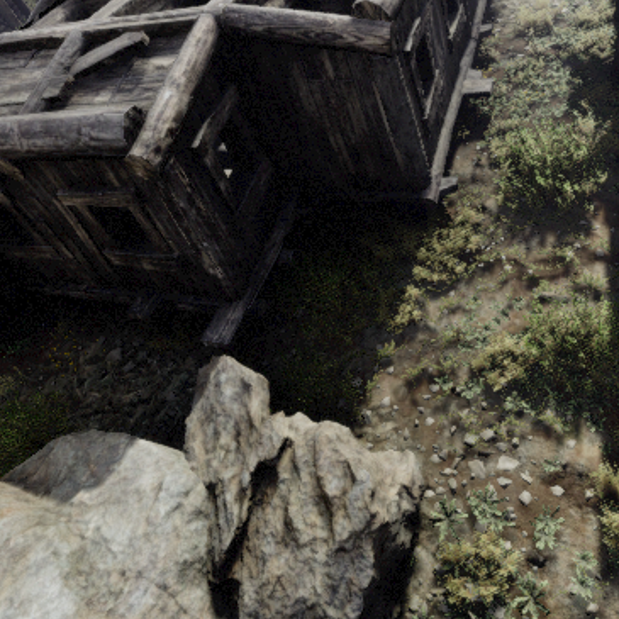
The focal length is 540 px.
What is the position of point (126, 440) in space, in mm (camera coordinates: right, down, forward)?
(-2082, 1457, 6770)

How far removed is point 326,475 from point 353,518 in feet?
1.60

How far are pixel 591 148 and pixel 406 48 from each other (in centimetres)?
362

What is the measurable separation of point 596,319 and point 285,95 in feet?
17.1

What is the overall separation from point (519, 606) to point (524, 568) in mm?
339

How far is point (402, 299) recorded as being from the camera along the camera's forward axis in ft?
25.5

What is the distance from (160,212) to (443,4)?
5.96 metres

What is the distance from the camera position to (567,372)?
6.45m

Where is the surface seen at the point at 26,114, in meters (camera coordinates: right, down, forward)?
(-3.52, -2.47, 6.90)

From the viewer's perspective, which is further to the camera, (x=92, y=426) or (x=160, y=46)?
(x=92, y=426)

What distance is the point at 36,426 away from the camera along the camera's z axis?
828 centimetres

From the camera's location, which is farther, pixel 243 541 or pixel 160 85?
pixel 160 85

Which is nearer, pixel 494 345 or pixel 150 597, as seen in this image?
pixel 150 597

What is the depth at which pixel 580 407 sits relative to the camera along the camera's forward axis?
6132 millimetres

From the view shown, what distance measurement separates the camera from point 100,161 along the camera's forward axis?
6.66 m

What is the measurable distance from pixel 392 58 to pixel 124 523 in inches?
241

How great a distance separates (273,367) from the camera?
25.9 ft

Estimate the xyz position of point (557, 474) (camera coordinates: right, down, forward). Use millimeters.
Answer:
(2682, 1745, 5883)

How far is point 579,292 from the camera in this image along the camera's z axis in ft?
22.9

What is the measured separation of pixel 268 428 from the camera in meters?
5.88

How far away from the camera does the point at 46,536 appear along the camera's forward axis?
5.85m

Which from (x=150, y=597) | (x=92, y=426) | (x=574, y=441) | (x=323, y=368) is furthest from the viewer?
(x=92, y=426)

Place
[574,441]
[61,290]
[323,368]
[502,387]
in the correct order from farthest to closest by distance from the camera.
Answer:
[61,290], [323,368], [502,387], [574,441]
